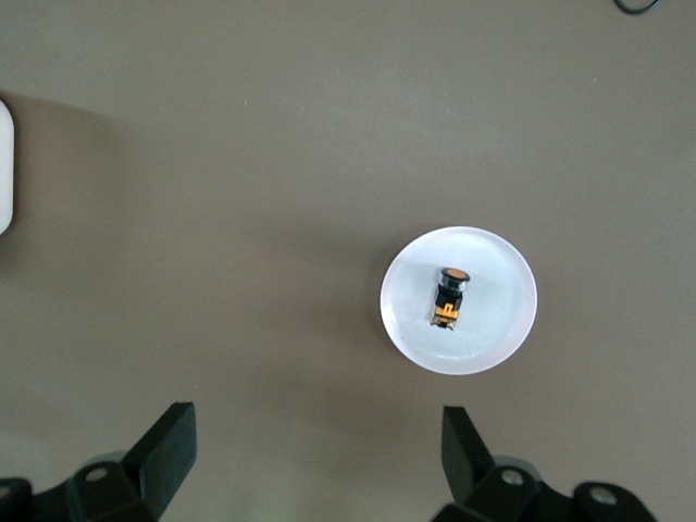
the point at column 667, row 283 observed depth = 49.0 centimeters.
the point at column 671, row 440 observed depth = 52.6 centimeters.
the point at column 595, row 108 observed depth = 46.3 centimeters.
the point at column 461, row 386 observed depth = 54.5 centimeters.
the point at column 223, row 271 observed depth = 55.2 centimeters.
